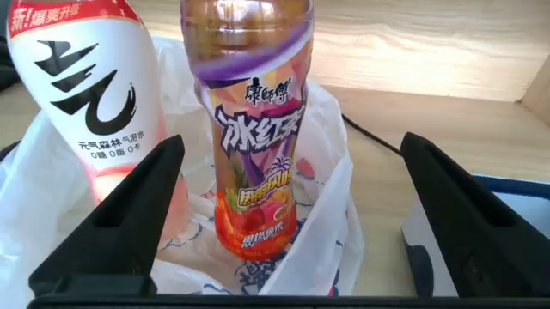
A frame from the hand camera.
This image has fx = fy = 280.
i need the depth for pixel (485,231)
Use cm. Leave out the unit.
7.3
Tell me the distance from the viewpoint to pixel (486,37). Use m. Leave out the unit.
0.400
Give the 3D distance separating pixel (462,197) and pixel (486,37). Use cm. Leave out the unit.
44.1
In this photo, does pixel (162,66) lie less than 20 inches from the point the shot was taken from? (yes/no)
Yes
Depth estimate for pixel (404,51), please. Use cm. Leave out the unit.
43.0
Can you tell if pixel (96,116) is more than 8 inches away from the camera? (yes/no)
No
